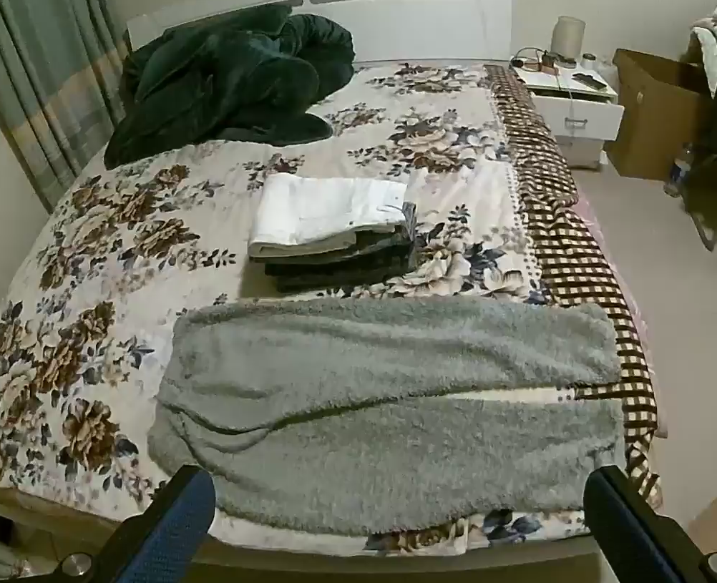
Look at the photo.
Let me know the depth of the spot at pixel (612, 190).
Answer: 1.81 metres
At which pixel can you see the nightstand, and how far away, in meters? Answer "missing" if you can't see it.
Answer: (574, 104), 1.57 metres
